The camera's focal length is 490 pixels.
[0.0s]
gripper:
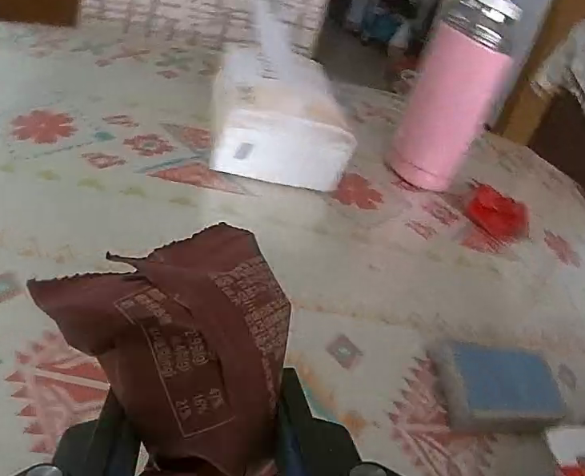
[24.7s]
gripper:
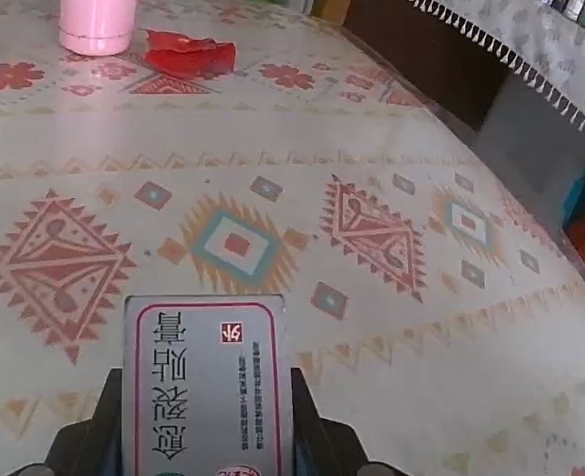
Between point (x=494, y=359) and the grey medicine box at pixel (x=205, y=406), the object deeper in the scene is point (x=494, y=359).
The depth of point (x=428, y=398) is 0.224 meters.
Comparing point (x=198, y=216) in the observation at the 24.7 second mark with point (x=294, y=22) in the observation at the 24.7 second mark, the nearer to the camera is point (x=198, y=216) in the observation at the 24.7 second mark.
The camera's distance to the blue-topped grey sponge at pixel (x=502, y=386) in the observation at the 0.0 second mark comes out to 0.255 meters.
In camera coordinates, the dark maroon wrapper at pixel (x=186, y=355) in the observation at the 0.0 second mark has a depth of 0.094 meters.
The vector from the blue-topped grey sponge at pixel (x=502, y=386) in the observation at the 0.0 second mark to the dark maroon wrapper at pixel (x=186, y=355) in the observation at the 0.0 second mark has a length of 0.224 meters.
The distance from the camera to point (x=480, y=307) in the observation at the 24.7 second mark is 0.285 meters.
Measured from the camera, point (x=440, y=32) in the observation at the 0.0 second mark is 0.367 meters away.
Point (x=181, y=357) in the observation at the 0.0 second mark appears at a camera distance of 0.094 meters.
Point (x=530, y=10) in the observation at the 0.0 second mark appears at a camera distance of 2.400 meters.
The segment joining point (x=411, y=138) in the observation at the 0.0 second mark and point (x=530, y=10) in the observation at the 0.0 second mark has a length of 2.685 meters.
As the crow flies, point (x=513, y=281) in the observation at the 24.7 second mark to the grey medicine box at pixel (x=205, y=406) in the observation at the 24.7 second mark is 0.283 meters.
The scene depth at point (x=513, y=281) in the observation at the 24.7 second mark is 0.316 meters.
